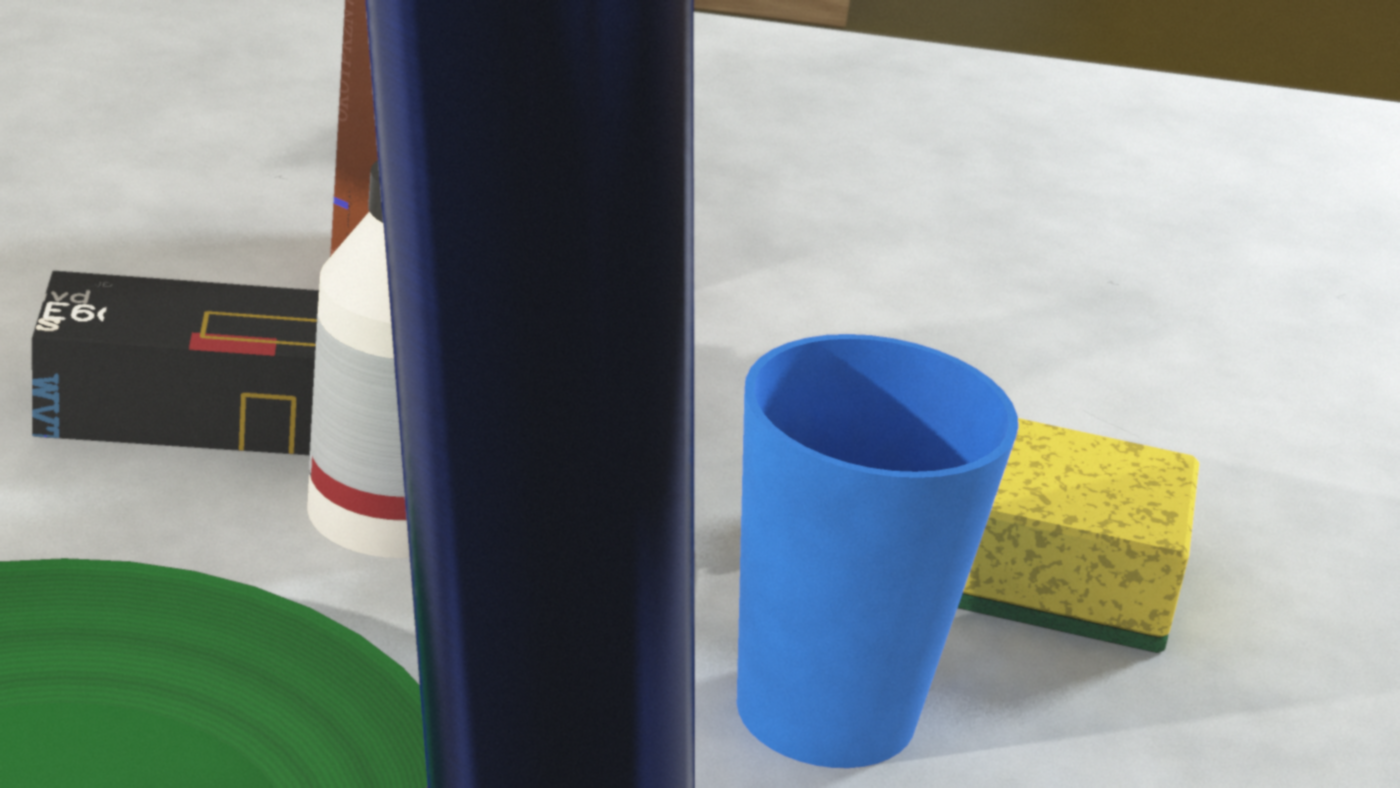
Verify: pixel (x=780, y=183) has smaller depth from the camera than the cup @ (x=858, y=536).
No
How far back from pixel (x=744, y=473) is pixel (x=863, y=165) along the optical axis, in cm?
Approximately 40.7 centimeters
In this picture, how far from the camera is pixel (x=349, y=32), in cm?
Approximately 97.5 centimeters
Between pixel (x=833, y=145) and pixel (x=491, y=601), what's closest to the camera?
Pixel (x=491, y=601)
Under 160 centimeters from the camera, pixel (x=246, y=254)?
Yes
